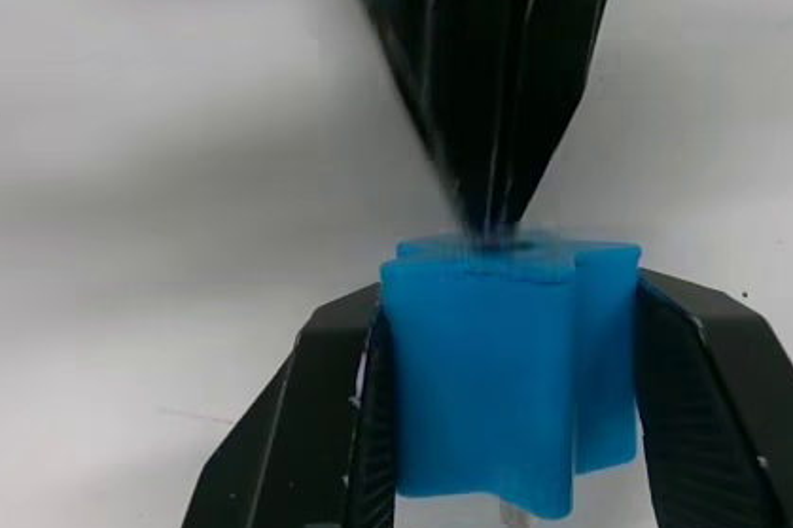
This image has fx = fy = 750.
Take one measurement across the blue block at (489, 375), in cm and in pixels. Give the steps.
Actual size ≈ 2.9 cm
Opposite edges: (396, 374), (632, 379)
Apparent size = sqrt((632 - 396)^2 + (379 - 374)^2) = 236 px
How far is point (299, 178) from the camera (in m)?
0.105
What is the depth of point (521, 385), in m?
0.082
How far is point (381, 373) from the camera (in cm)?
8.0
